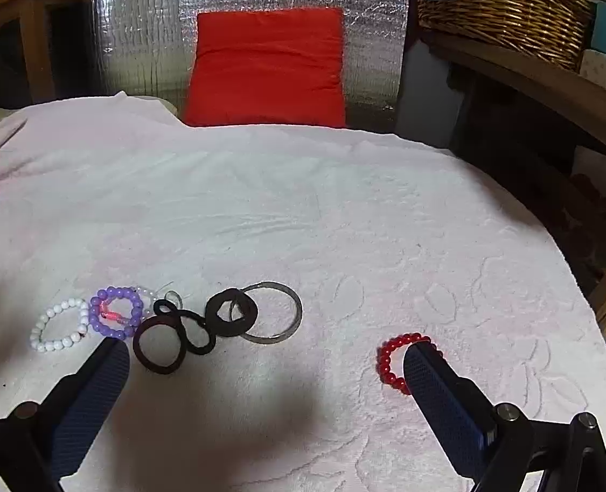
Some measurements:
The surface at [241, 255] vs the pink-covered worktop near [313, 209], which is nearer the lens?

the surface at [241, 255]

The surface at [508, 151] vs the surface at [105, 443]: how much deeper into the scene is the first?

64.8 centimetres

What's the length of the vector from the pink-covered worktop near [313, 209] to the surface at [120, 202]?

25.9 centimetres

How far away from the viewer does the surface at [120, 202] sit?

39.6 centimetres

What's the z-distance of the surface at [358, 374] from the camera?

24.4 centimetres

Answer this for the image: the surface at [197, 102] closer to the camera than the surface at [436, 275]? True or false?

false

